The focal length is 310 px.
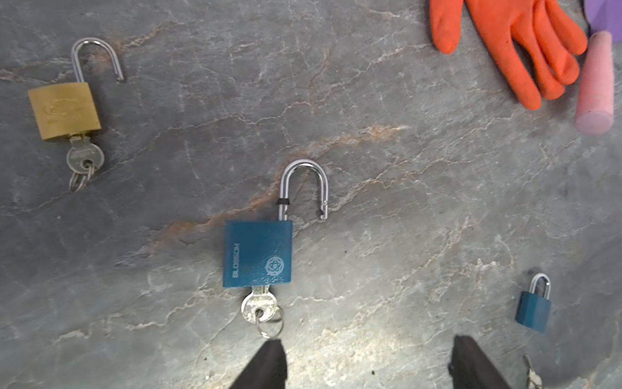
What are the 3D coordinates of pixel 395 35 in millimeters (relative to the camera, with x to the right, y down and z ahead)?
(64, -111, 217)

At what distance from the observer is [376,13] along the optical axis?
8.47 inches

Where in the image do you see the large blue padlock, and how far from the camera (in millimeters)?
(257, 254), 185 millimeters

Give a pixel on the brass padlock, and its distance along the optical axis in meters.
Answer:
[64,110], 0.177 meters

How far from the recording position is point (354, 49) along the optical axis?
21.2 cm

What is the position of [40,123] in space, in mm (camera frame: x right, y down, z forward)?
(-131, -33, 176)

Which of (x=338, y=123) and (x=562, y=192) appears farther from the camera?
(x=562, y=192)

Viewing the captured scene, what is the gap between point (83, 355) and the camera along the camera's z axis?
0.605 feet

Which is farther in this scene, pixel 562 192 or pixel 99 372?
pixel 562 192

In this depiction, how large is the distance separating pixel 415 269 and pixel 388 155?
7.9 cm

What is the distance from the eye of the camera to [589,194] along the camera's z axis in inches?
9.49

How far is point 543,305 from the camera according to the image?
21.7cm

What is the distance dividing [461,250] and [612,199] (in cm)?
17.5

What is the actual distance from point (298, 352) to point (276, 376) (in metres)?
0.12

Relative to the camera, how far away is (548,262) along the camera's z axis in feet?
0.76

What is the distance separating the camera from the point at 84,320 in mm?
185

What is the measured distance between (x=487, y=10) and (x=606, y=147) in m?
0.17

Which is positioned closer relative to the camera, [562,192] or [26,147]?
[26,147]

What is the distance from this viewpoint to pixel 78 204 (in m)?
0.19
